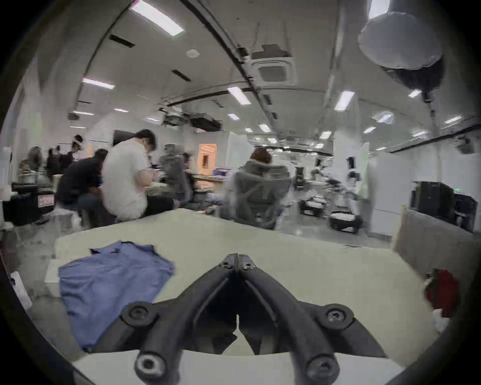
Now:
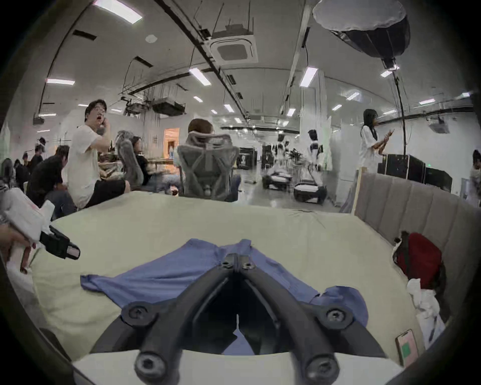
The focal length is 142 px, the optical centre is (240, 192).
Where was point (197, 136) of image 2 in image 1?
[256, 165]
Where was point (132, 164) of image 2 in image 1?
[180, 180]
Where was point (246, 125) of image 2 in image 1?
[280, 145]
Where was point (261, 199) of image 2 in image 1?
[296, 224]
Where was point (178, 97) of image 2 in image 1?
[215, 113]
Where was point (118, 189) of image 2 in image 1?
[167, 206]
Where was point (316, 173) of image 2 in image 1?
[352, 202]
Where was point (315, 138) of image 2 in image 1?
[352, 166]
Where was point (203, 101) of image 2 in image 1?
[239, 119]
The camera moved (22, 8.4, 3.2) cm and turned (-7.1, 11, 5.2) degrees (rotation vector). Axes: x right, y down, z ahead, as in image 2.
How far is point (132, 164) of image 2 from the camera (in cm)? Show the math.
In image 1: (180, 180)
Lens distortion: too large to triangulate
Depth ≈ 127.5 cm
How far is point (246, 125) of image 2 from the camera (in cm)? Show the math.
In image 1: (280, 145)
Lens distortion: too large to triangulate
Depth ≈ 735.2 cm
